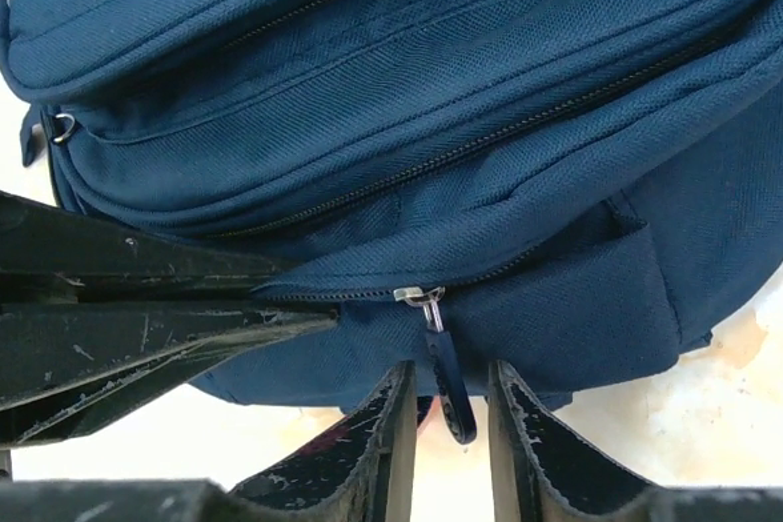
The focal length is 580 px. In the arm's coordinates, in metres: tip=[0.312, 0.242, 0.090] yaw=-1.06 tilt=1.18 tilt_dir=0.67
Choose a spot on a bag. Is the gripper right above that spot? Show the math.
Bag: at (537, 141)
Where the gripper would land: (453, 374)
Error right in the image: about 0.029 m
Error up in the image: about 0.046 m
Image right, in the arm's axes = (cos(yaw), sin(yaw)) = (cos(-1.06), sin(-1.06)) = (0.489, -0.872)
Image up, in the arm's axes = (-sin(yaw), cos(yaw)) = (0.872, 0.489)
Move = error right * image right + error up * image up = 0.029 * (0.489, -0.872) + 0.046 * (0.872, 0.489) = (0.054, -0.003) m
Target = tip + move = (0.312, 0.242) + (0.054, -0.003) = (0.366, 0.239) m
Distance to move = sqrt(0.054^2 + (-0.003)^2) = 0.054 m
Lined up (within 0.02 m)? 0.054 >= 0.02, so no
